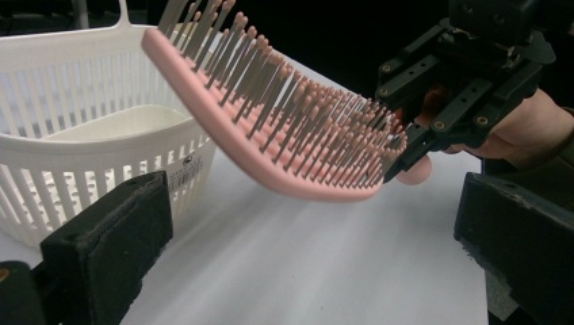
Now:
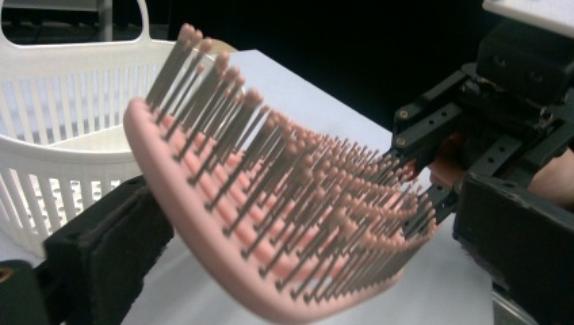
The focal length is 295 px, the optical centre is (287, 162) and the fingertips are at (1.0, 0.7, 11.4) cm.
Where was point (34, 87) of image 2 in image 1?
[14, 81]
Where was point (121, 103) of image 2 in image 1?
[106, 93]
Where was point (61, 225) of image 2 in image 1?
[59, 221]
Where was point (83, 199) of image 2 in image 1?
[78, 192]
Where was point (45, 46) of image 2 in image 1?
[20, 37]
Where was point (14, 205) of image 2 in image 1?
[9, 201]
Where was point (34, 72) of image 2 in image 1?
[12, 65]
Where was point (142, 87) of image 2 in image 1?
[127, 75]
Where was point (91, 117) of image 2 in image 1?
[77, 109]
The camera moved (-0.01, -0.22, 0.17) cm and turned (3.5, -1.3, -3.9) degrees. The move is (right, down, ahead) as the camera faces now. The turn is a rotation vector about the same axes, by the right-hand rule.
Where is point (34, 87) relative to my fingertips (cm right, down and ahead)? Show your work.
In image 1: (14, 81)
Lens distortion: small
Without the rotation = (14, 81) rotated by (-3.5, 1.3, 3.9) degrees = (36, 84)
Parallax in y = 84 − 87 = -3 px, too small to triangulate
Estimated depth ≈ 18.0 cm
Right of the camera ≈ -15.6 cm
Down from the camera ≈ -4.7 cm
Offset = (right, down, depth) − fingertips = (-15.6, -4.7, 18.0) − (1.0, 0.7, 11.4) = (-16.6, -5.4, 6.6) cm
Between the fingers? no
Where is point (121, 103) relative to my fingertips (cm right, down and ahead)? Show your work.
In image 1: (106, 93)
Lens distortion: small
Without the rotation = (106, 93) rotated by (-3.5, 1.3, 3.9) degrees = (122, 101)
Parallax in y = 101 − 103 = -2 px, too small to triangulate
Estimated depth ≈ 23.7 cm
Right of the camera ≈ -13.5 cm
Down from the camera ≈ -4.8 cm
Offset = (right, down, depth) − fingertips = (-13.5, -4.8, 23.7) − (1.0, 0.7, 11.4) = (-14.5, -5.5, 12.3) cm
Between the fingers? no
